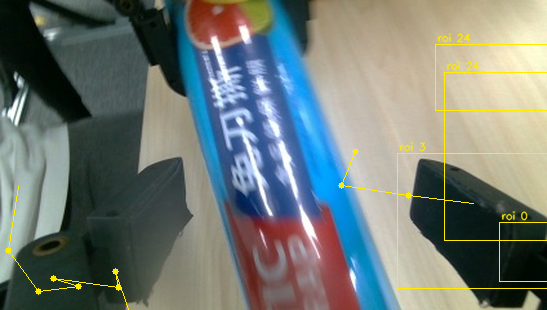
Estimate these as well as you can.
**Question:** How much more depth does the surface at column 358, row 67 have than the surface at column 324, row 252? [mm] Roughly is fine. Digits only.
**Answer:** 181

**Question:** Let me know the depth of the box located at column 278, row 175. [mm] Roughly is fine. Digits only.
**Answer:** 102

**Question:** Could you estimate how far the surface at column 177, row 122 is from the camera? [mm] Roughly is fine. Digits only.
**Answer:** 265

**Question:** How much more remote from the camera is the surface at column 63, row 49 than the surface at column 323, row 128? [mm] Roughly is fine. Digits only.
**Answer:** 1232

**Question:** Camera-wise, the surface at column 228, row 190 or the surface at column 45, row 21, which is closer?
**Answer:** surface at column 228, row 190

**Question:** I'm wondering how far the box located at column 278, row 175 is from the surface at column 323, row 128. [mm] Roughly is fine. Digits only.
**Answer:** 29

